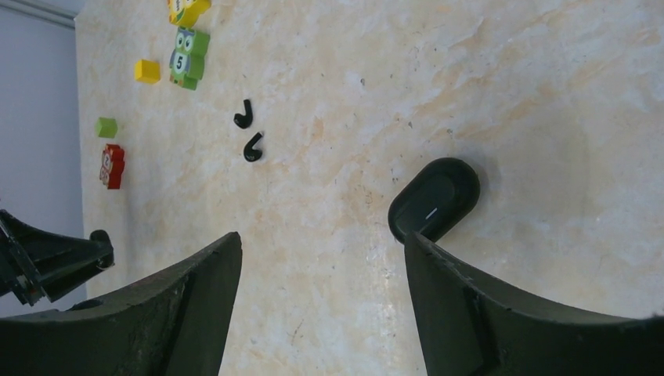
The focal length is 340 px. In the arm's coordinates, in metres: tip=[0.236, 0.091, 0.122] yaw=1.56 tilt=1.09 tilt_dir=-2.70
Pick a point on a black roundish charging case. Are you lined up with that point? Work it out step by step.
Black roundish charging case: at (436, 199)
Spot straight below the gripper: (429, 227)
Offset right in the image ≈ 0.016 m
Offset up in the image ≈ 0.019 m
Image right, in the arm's axes = (cos(yaw), sin(yaw)) = (cos(1.56), sin(1.56)) = (0.011, 1.000)
Image up, in the arm's axes = (-sin(yaw), cos(yaw)) = (-1.000, 0.011)
Move = offset right · image right + offset up · image up = 0.016 · (0.011, 1.000) + 0.019 · (-1.000, 0.011) = (-0.019, 0.016) m
Target = tip + move = (0.236, 0.091) + (-0.019, 0.016) = (0.217, 0.107) m
Distance to move = √((-0.019)² + 0.016²) = 0.025 m
Lined up (within 0.02 m)? 0.025 ≥ 0.02, so no
